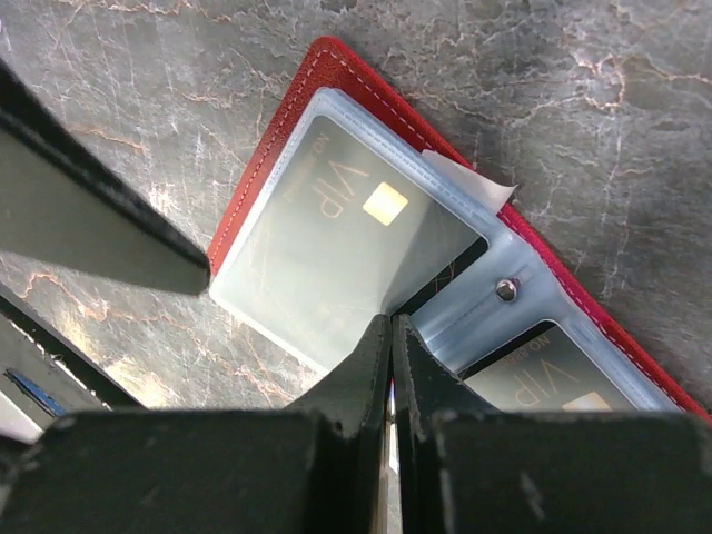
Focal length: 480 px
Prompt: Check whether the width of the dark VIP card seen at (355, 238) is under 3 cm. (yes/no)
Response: No

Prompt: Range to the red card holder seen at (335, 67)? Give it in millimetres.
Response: Approx. 128 mm

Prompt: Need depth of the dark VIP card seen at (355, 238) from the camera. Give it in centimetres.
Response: Approx. 14.4 cm

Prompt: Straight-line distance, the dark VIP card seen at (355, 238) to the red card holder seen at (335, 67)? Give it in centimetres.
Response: Approx. 4.8 cm

